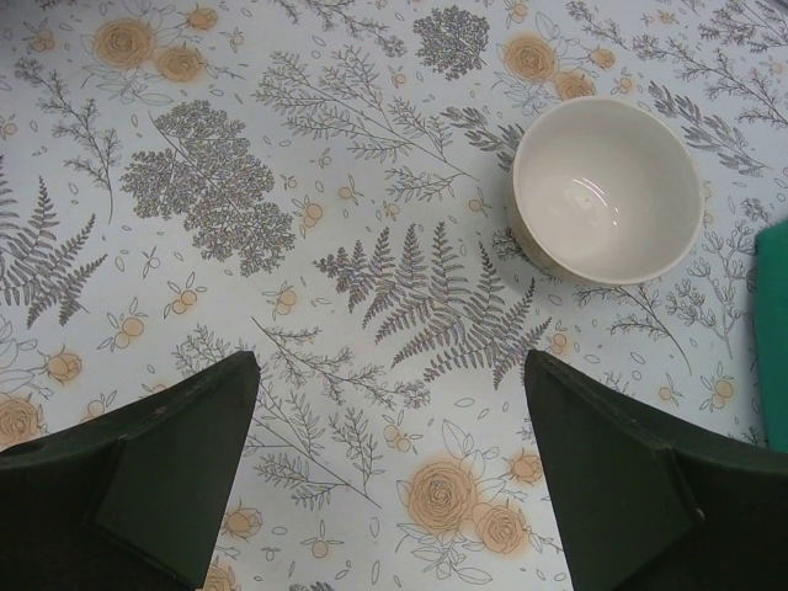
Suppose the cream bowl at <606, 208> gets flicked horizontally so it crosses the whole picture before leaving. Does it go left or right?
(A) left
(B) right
A
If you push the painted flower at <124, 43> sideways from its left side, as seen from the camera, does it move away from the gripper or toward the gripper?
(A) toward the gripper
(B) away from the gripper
A
